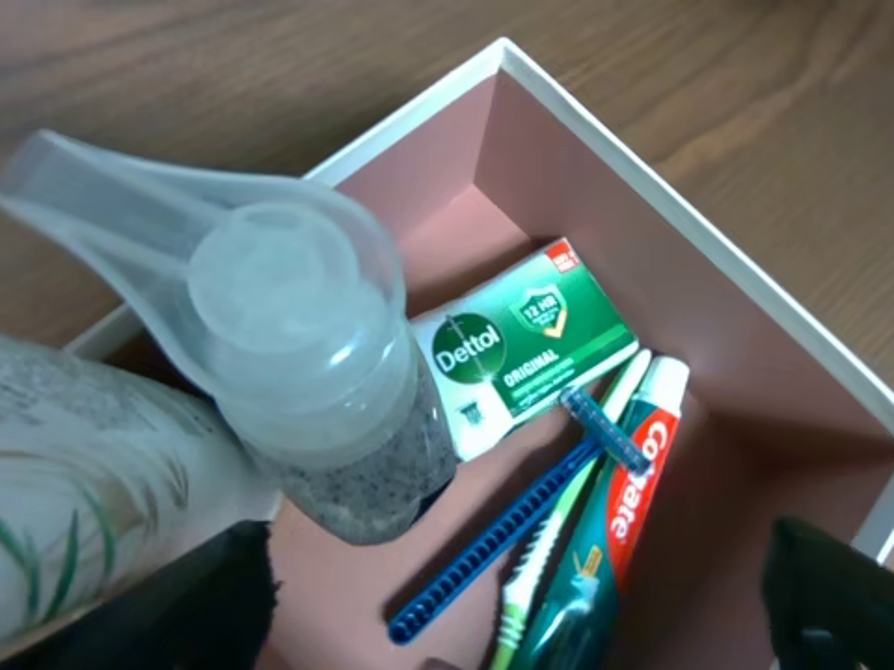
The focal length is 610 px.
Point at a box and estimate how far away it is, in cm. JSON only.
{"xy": [490, 170], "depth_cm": 25.7}
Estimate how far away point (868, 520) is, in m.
0.18
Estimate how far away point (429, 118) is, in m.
0.19
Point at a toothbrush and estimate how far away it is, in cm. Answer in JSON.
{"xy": [520, 589], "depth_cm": 22.0}
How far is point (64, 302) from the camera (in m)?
0.24
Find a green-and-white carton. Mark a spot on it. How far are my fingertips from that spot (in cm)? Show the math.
Where the fingertips would meet: pixel (499, 550), depth ≈ 9.5 cm
Green-and-white carton: pixel (531, 335), depth ≈ 23.3 cm
Forward = object depth − fingertip depth = 23.3 − 9.5 = 13.8 cm
Right of the fingertips ≈ 1.1 cm
Down from the fingertips ≈ -3.4 cm
Straight-line distance = √(forward² + right² + down²) = √(13.8² + 1.1² + (-3.4)²) = 14.3 cm
